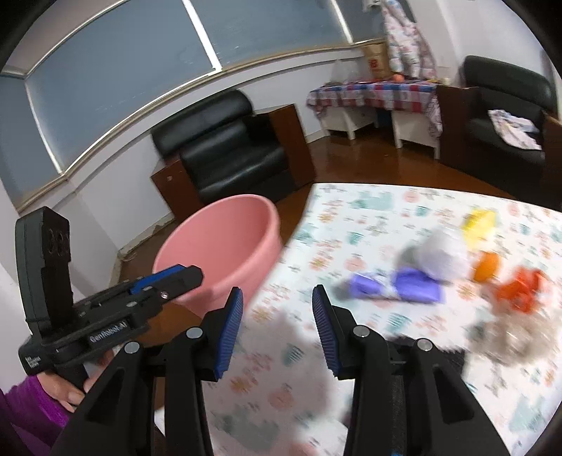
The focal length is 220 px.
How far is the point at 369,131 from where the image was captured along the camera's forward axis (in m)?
1.823

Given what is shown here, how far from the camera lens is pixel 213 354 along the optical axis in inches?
2.76

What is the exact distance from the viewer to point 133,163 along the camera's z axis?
4.539 feet

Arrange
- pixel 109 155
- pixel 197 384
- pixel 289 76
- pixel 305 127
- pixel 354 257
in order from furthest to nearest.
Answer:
pixel 305 127, pixel 289 76, pixel 109 155, pixel 354 257, pixel 197 384

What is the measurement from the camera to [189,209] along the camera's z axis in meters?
1.093

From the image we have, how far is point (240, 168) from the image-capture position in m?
1.134

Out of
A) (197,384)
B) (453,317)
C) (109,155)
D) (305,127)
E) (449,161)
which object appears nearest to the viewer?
(197,384)

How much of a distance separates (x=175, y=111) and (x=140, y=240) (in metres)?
1.167

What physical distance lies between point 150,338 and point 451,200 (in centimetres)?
121.6

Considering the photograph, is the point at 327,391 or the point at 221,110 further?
the point at 221,110

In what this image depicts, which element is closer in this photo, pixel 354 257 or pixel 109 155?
pixel 354 257

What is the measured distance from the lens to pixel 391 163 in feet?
4.240

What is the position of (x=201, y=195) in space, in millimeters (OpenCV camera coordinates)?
(-415, -225, 1081)

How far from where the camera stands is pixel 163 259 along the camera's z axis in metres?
0.343

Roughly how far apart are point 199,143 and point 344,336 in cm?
158.1

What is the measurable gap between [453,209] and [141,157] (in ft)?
6.198

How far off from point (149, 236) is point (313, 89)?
83.45 inches

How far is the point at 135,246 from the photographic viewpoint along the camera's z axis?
1694 mm

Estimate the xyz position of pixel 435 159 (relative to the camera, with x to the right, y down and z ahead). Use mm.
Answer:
(1081, -543, 1140)

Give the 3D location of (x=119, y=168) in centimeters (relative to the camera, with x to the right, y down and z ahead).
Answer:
(-130.0, -56.9, 134.1)

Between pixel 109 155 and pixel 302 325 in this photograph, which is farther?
pixel 109 155

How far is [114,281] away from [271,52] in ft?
7.697

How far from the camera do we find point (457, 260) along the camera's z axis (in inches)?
5.73
